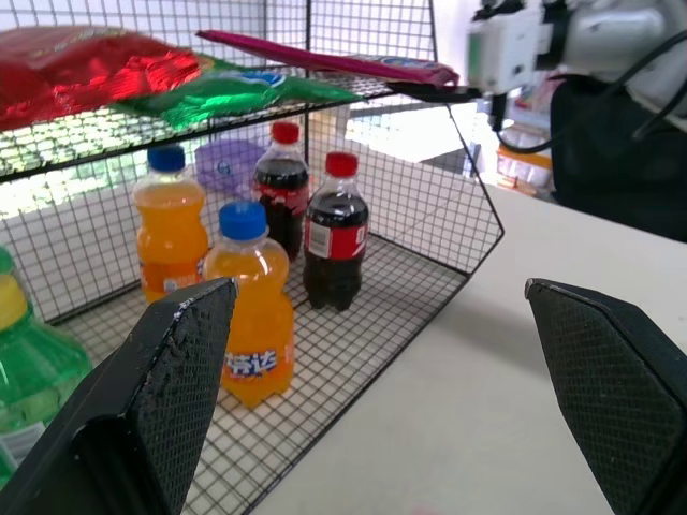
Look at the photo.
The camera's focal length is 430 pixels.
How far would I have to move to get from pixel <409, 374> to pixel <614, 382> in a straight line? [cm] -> 29 centimeters
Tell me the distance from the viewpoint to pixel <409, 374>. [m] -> 0.36 meters
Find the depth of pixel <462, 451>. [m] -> 0.30 meters
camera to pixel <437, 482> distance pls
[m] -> 0.28 meters
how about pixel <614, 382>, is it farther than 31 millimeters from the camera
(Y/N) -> Y
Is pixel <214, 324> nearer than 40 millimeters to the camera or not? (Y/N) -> N
